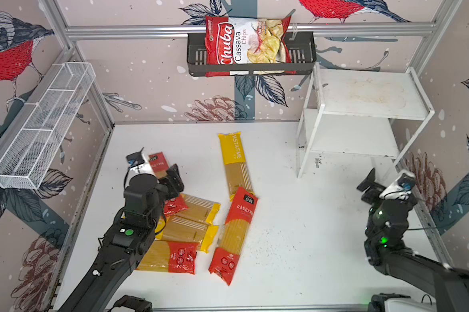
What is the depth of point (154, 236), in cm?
61.4
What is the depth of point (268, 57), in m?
0.896
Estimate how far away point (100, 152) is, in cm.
120.1
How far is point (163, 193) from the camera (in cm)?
70.0
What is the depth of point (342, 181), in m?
1.061
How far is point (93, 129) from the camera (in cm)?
116.9
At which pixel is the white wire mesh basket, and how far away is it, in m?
(24, 161), 0.717 m
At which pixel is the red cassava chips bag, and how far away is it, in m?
(239, 44), 0.887 m
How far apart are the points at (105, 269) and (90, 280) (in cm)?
2.7
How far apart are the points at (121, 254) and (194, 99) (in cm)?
77.6
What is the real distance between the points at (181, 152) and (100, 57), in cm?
44.8
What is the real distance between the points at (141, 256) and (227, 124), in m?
0.779
